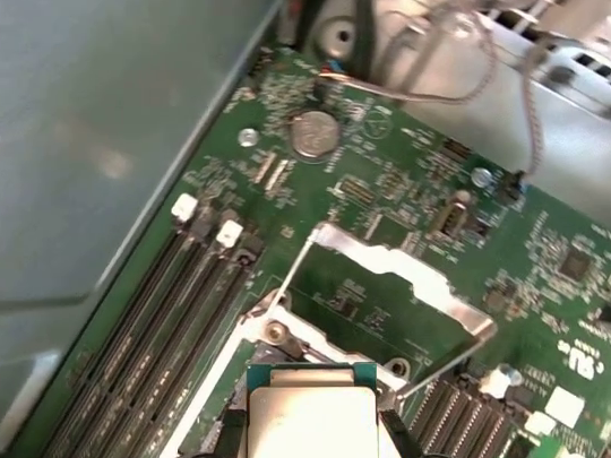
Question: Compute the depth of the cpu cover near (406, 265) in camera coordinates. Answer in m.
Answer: 0.128 m

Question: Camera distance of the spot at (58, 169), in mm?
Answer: 111 mm

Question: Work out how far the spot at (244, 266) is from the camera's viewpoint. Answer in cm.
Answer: 17.4 cm

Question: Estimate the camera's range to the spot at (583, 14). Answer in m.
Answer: 0.130 m

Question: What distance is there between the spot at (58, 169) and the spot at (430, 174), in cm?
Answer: 14.3 cm

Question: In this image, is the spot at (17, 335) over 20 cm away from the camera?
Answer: nope

